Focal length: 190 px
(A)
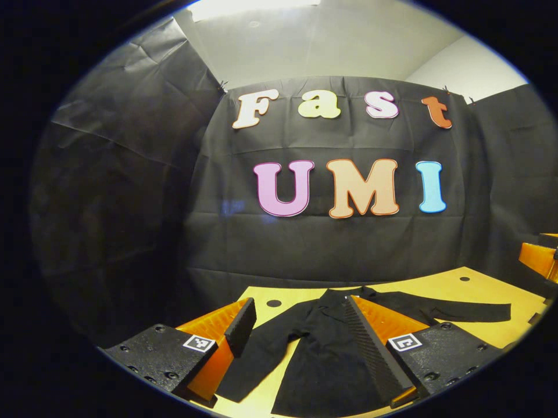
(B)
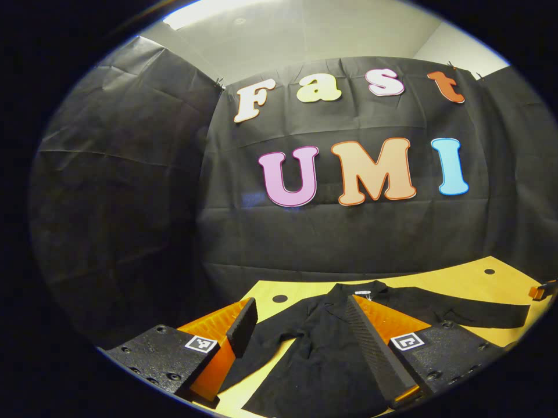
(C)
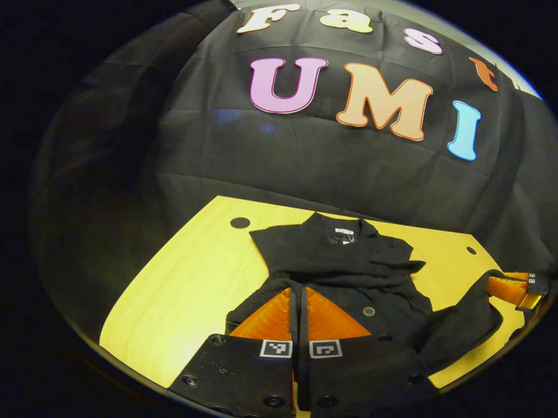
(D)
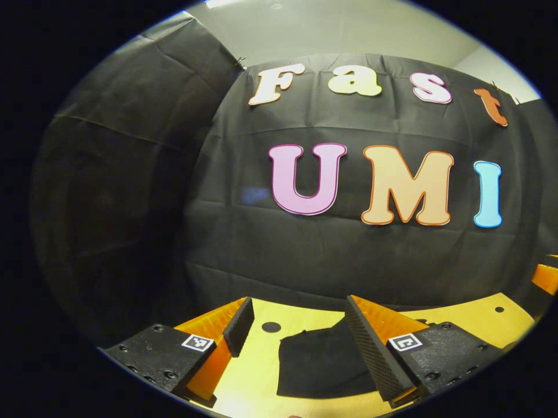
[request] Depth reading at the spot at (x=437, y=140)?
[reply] ~42.0 centimetres.
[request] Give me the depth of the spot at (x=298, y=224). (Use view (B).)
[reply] ~79.6 centimetres.
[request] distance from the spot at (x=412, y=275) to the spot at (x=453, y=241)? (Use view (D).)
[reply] ~20.9 centimetres.
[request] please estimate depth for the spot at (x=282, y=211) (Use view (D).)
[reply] ~66.4 centimetres.
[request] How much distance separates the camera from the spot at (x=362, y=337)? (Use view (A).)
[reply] ~7.9 centimetres.
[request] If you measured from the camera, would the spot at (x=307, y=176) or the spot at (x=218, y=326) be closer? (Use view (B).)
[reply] The spot at (x=218, y=326).
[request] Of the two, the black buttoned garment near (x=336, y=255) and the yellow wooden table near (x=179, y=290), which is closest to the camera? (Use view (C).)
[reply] The yellow wooden table.
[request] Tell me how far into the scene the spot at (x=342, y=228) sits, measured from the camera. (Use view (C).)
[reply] ~44.4 centimetres.
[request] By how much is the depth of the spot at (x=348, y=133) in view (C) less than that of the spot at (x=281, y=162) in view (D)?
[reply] 13.8 centimetres.
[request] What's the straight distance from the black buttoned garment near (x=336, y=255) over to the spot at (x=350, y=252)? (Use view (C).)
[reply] ~3.7 centimetres.
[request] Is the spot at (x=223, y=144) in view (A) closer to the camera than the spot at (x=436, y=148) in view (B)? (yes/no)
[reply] No.
